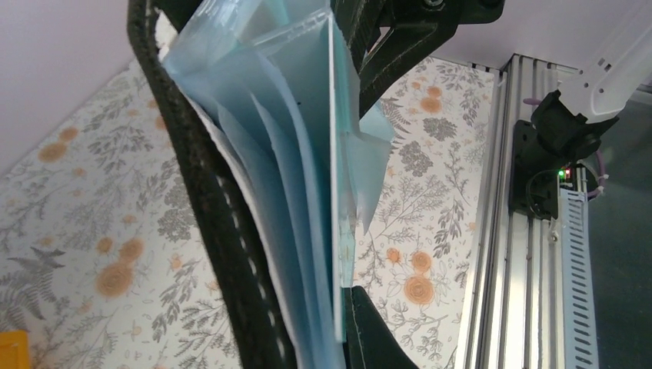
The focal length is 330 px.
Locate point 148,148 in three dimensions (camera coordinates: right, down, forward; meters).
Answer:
(-0.298, -0.058, 0.549)

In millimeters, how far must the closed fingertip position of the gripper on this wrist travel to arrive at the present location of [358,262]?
378

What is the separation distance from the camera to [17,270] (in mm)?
433

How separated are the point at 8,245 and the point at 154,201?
0.190 meters

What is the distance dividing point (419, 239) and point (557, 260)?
0.198 meters

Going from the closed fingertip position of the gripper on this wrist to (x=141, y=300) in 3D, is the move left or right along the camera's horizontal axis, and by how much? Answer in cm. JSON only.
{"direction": "left", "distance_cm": 23.8}

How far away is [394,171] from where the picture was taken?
21.54 inches

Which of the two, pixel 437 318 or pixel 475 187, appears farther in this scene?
pixel 475 187

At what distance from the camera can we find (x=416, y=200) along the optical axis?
1.706ft

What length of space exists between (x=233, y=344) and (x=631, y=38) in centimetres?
55.9

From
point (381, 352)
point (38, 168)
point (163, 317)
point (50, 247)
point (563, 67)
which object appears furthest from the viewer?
point (563, 67)

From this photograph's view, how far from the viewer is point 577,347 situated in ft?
1.348

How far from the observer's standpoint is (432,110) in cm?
63.0

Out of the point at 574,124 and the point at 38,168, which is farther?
the point at 38,168

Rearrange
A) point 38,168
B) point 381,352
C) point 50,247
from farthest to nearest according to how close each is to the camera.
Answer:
1. point 38,168
2. point 50,247
3. point 381,352

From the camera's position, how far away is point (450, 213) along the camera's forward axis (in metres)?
0.510

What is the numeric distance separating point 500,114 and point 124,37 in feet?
2.425

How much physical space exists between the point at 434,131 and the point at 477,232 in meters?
0.199

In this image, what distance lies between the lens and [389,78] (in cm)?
11.6

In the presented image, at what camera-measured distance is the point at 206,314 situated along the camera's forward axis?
415mm

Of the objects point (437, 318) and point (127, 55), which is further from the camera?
point (127, 55)

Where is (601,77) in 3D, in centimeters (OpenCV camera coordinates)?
(32.0, -12.4, 38.4)

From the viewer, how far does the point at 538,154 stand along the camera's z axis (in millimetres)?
510

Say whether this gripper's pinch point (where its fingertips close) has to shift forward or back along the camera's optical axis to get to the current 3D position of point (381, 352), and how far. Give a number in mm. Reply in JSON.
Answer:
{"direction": "back", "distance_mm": 38}

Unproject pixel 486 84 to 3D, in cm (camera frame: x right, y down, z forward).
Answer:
(32.6, -20.4, 67.8)

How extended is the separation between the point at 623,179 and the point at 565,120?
0.232 meters

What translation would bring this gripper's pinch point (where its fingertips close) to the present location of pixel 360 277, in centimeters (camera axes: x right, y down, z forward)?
(4.4, 9.2, 35.6)
